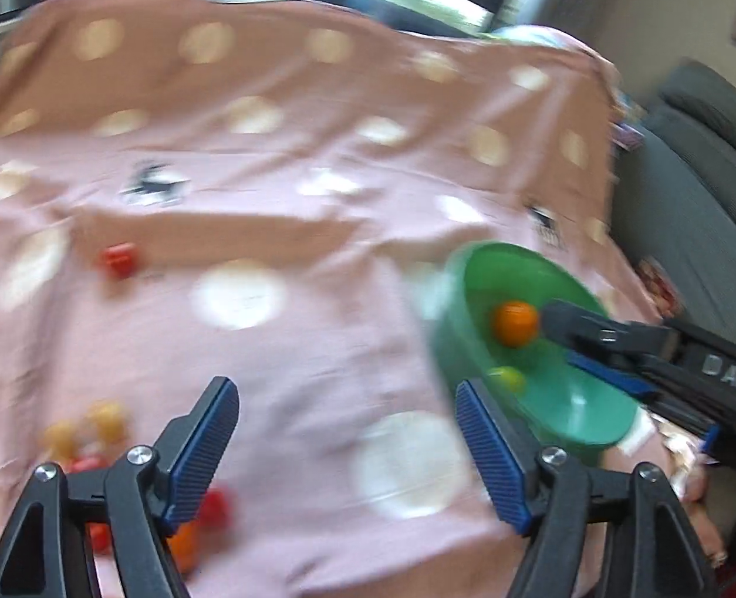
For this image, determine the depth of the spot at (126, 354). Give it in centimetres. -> 20 centimetres.
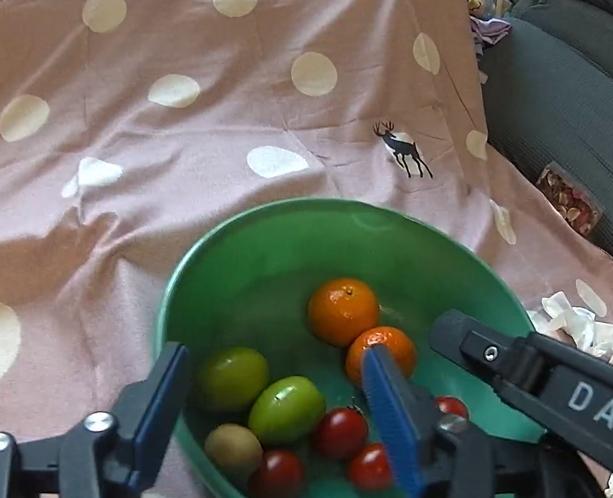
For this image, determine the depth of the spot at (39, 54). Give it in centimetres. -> 34 centimetres.
